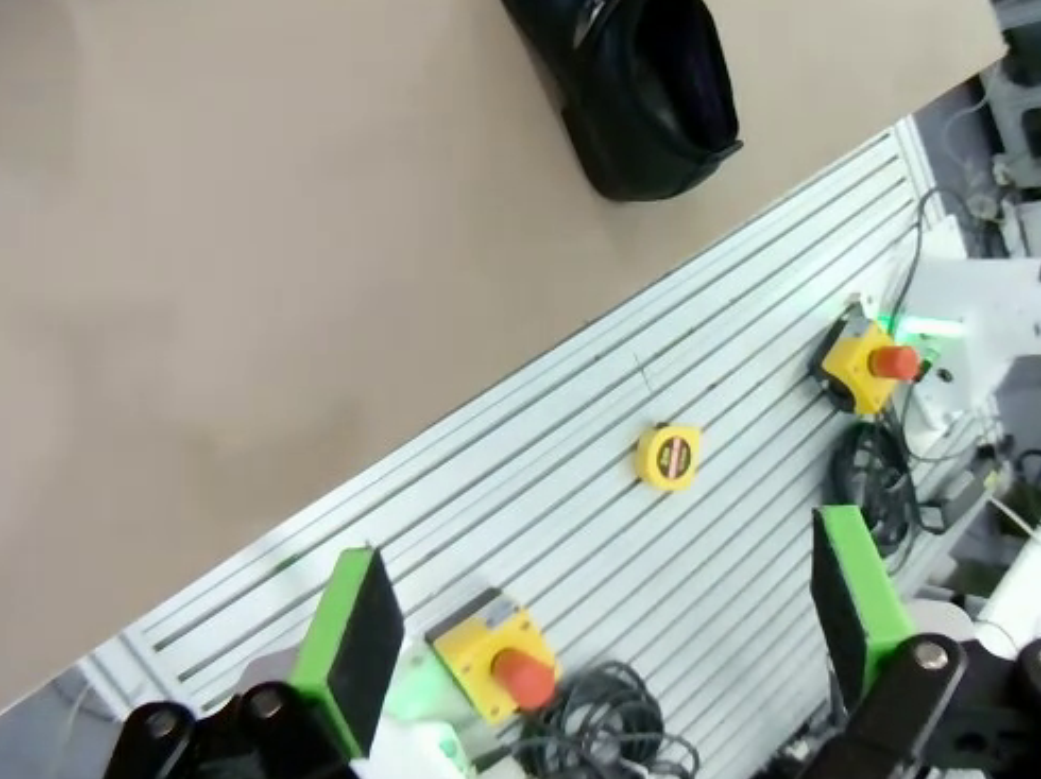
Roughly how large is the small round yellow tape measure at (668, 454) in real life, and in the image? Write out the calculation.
Actual span ≈ 5.8 cm
Edges: (665, 488), (671, 425)
Span in the image = √((671 - 665)² + (488 - 425)²) = 63 px
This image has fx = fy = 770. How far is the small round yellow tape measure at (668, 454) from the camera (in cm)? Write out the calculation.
Distance from the camera = focal length × actual span / span in the image = 770 × 5.8 / 63 = 70.9 cm
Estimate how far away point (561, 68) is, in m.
0.451
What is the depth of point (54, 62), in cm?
32.0
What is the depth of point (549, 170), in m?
0.484
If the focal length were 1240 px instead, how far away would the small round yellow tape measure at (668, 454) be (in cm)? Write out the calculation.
Distance from the camera = focal length × actual span / span in the image = 1240 × 5.8 / 63 = 114.2 cm
